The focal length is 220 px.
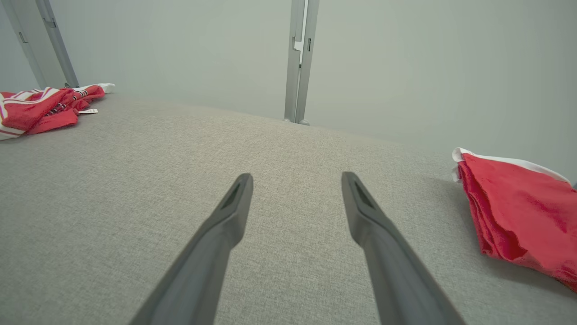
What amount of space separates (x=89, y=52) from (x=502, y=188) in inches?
52.66

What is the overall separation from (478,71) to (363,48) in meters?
0.317

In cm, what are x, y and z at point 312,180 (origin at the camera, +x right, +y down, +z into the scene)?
(3.3, 2.4, 29.5)

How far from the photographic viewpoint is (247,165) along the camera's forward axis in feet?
1.017

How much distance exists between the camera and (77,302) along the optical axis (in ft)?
0.554

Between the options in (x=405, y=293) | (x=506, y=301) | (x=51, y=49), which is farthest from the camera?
(x=51, y=49)

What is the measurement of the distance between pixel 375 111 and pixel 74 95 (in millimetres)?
767

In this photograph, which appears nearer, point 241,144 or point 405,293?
point 405,293

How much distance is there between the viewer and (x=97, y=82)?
95.8 centimetres

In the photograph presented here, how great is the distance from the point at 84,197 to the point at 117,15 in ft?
2.834

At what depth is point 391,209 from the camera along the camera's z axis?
267 millimetres

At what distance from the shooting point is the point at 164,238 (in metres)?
0.212

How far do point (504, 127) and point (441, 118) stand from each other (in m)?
0.178

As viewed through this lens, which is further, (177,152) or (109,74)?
(109,74)

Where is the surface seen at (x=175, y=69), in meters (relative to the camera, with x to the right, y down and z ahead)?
(-0.419, -0.350, 0.824)

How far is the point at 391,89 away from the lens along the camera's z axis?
2.215ft

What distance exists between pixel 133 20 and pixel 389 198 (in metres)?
0.995

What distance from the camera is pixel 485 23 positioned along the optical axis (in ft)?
1.740

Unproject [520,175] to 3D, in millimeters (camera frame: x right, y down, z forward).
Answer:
(285, 15, 259)

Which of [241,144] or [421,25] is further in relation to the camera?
[421,25]

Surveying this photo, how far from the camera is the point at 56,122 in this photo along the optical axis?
35.7 centimetres

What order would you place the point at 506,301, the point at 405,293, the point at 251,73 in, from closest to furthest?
1. the point at 405,293
2. the point at 506,301
3. the point at 251,73

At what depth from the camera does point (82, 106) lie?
43.0 cm
